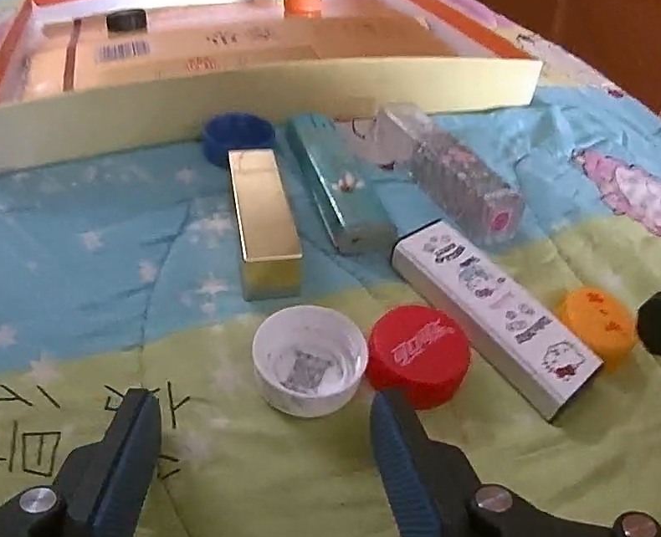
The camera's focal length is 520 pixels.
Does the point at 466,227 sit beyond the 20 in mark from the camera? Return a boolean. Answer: False
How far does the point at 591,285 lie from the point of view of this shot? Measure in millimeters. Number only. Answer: 183
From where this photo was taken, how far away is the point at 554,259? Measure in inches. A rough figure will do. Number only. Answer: 8
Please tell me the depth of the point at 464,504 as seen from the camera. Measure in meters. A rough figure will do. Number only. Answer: 0.08
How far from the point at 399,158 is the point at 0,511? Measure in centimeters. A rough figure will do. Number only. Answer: 20
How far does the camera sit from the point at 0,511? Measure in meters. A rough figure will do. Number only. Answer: 0.06
